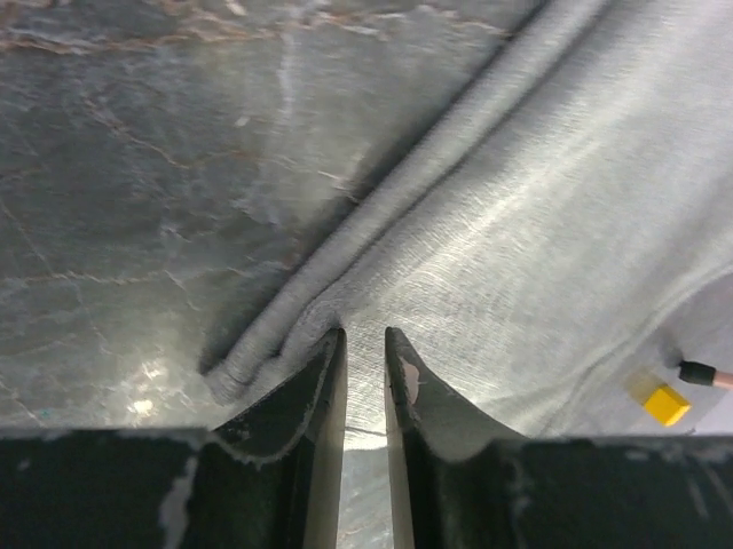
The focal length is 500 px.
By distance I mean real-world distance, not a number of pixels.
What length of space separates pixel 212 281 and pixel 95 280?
2.7 cm

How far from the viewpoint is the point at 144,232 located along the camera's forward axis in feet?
0.356

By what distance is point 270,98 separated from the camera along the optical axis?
10.5 centimetres

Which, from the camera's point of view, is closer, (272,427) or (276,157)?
(272,427)

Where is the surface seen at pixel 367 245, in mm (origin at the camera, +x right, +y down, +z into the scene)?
(0, -8, 142)

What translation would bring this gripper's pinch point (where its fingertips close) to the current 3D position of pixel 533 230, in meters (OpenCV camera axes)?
(0.062, -0.035, 0.032)

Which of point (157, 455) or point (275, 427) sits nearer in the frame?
point (157, 455)

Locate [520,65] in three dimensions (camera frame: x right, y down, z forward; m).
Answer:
(0.040, -0.055, 0.130)

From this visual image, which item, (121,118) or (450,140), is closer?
(121,118)

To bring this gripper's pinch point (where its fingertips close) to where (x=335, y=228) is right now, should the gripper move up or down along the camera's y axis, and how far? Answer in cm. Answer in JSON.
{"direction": "up", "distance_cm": 3.2}

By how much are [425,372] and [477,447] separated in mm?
40

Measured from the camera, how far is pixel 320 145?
0.118 m

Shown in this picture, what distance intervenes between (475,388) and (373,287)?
101mm

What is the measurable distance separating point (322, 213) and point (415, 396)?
0.059 metres

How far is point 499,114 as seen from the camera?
0.137 meters

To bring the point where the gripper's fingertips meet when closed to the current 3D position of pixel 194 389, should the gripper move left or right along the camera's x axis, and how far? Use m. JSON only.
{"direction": "left", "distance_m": 0.050}

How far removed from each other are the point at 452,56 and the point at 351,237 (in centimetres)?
5.3

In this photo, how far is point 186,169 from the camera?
0.344ft

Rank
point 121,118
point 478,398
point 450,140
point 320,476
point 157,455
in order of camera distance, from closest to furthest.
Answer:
point 157,455
point 320,476
point 121,118
point 450,140
point 478,398

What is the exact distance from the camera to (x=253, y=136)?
0.108 m

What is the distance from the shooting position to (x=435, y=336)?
0.608 ft

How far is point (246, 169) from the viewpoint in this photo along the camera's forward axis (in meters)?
0.112

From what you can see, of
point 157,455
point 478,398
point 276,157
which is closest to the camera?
point 157,455

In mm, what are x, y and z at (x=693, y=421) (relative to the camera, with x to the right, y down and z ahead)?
(463, 209, 691)

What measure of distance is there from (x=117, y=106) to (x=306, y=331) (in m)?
0.078

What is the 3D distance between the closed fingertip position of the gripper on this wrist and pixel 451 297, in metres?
0.043

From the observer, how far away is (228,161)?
0.356 ft
